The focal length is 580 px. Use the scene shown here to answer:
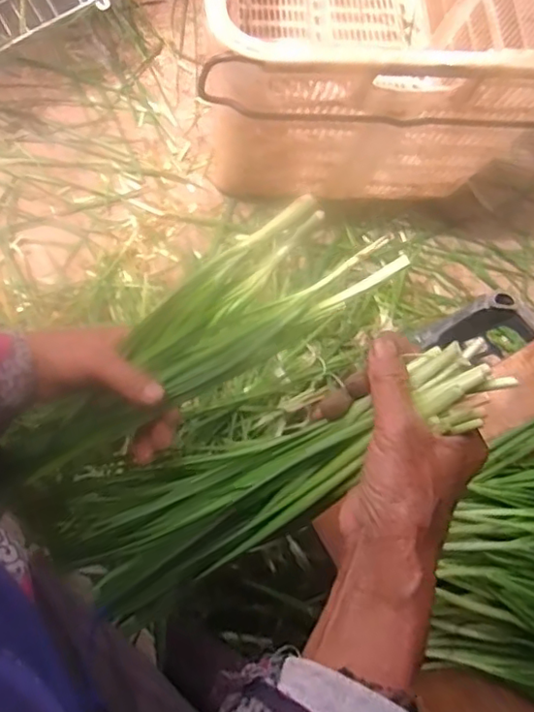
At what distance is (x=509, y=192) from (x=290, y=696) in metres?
0.951

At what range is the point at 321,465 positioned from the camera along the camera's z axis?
0.383 m

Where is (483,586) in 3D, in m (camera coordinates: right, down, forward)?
(0.172, 0.188, 0.544)

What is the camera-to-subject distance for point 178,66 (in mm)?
1010

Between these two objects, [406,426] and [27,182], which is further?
[27,182]

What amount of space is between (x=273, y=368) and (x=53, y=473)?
388mm

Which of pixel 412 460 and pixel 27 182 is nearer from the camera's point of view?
pixel 412 460

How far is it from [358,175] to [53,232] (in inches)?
19.09

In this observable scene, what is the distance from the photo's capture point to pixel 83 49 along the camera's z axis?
970 mm

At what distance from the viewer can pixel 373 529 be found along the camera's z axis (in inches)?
13.03

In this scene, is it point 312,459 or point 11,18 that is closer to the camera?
point 312,459

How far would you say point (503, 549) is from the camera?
0.541 m

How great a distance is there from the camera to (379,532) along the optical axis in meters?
0.329

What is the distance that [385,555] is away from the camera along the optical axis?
32.6 centimetres

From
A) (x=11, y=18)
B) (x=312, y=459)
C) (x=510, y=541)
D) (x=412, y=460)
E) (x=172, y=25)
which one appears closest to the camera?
(x=412, y=460)

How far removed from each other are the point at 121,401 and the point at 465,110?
0.573 meters

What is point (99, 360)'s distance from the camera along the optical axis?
1.381 feet

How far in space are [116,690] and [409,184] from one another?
81.3 centimetres

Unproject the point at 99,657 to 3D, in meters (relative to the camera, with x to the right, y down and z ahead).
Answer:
(-0.109, 0.188, 0.373)

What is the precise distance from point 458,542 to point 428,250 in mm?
577

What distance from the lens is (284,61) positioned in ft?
1.934

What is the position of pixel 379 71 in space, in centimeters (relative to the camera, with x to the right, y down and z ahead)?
(11.5, -30.5, 61.3)

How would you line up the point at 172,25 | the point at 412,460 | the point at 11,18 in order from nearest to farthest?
the point at 412,460 → the point at 11,18 → the point at 172,25
